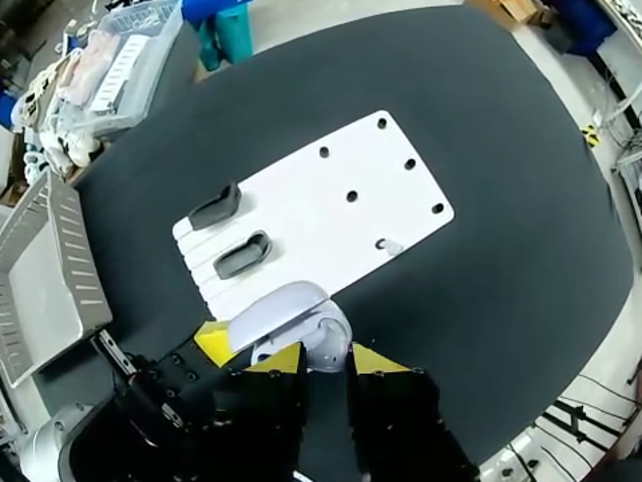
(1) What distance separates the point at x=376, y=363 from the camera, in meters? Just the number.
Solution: 0.093
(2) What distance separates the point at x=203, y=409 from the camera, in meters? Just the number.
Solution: 0.288
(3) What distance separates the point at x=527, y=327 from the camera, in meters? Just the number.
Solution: 0.299
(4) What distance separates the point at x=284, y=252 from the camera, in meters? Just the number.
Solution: 0.301
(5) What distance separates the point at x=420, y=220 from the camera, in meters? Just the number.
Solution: 0.304
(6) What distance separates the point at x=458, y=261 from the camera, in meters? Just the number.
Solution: 0.308
